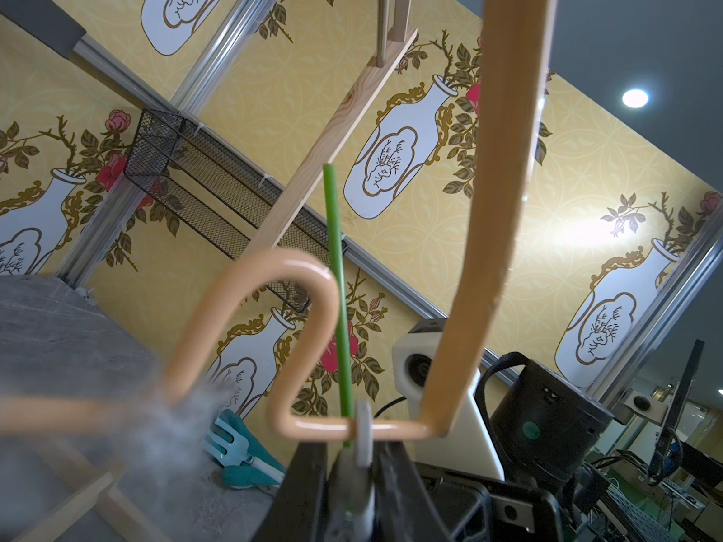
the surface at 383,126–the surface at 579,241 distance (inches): 19
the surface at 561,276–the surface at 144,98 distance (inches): 35
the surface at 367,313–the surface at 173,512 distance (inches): 17
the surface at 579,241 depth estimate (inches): 26
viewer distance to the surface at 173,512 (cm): 39
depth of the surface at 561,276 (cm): 66
